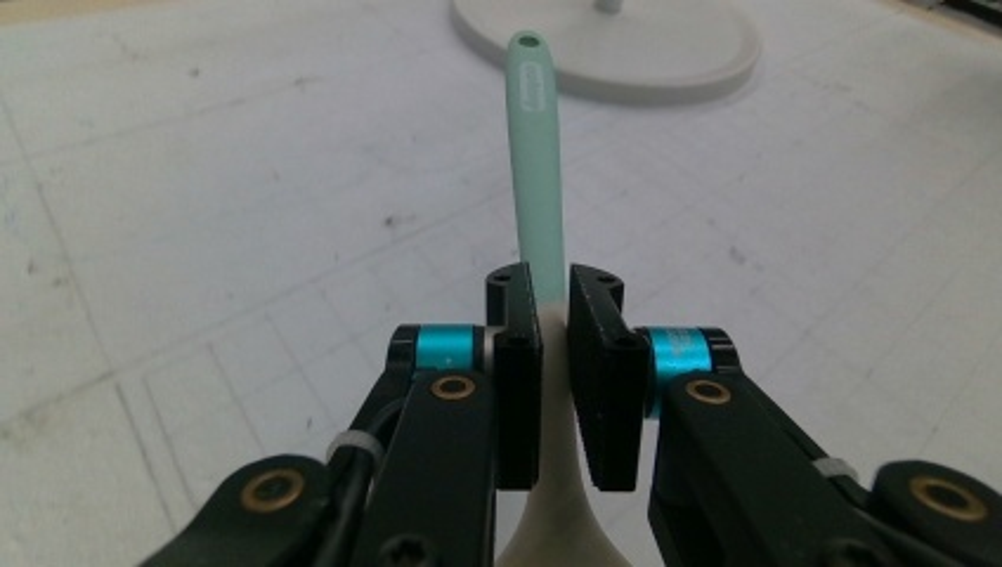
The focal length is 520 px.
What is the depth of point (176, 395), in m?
0.154
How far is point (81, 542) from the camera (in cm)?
12.8
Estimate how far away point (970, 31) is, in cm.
41.8
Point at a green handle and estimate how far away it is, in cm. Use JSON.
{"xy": [532, 131], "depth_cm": 14.4}
